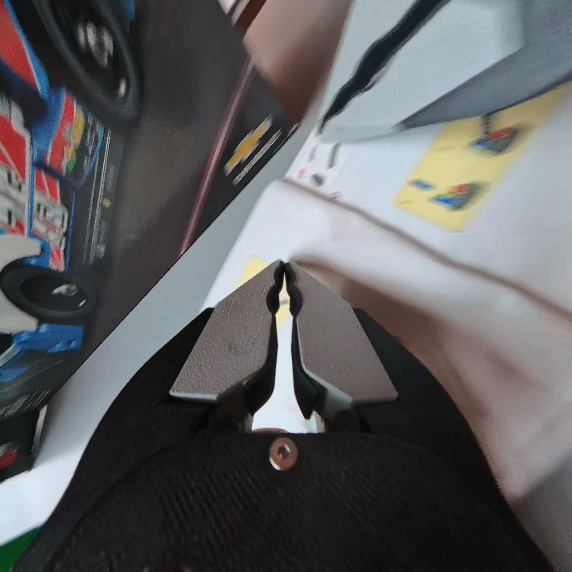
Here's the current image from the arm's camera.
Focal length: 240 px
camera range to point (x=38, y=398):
0.248 meters
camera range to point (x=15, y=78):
0.089 meters
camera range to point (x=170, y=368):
0.071 meters
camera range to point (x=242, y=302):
0.098 meters
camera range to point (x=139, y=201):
0.153 meters
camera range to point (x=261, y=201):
0.170 meters
